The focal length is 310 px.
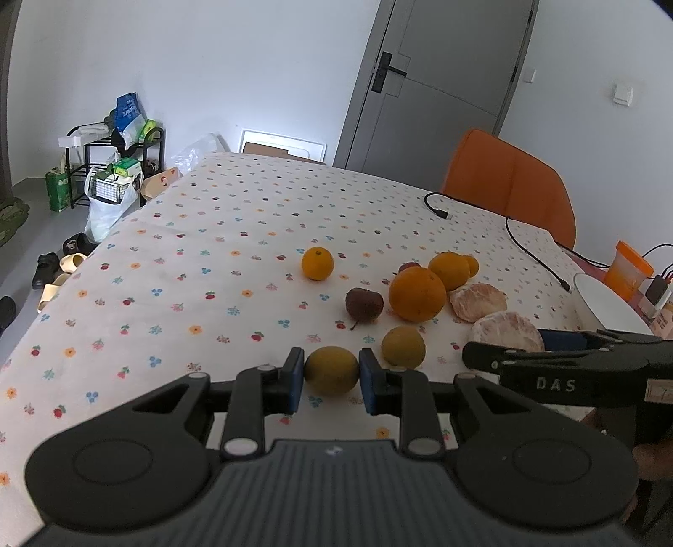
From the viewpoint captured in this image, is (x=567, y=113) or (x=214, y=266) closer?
(x=214, y=266)

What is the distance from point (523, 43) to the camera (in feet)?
3.851

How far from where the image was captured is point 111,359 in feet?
0.447

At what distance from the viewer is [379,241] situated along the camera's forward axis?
32.4cm

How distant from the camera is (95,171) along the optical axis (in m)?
1.173

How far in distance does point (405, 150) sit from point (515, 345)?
161.0 cm

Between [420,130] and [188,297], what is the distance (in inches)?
66.43

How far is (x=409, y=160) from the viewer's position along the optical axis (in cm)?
164.1

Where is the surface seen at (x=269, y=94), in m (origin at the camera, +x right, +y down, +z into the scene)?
(-0.344, -0.978, 1.407)

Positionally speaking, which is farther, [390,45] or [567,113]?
[390,45]

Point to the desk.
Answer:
(210,236)

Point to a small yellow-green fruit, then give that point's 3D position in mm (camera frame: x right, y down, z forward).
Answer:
(331, 370), at (-2, 40, 137)

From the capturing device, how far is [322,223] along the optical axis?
324mm

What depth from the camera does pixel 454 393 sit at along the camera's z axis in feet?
0.303

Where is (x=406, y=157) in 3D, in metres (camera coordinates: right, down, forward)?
(0.396, -0.689, 1.633)

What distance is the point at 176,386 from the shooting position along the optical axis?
84 millimetres

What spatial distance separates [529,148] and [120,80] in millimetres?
2291

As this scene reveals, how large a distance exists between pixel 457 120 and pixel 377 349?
1.743 m

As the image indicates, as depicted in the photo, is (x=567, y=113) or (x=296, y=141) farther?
(x=296, y=141)
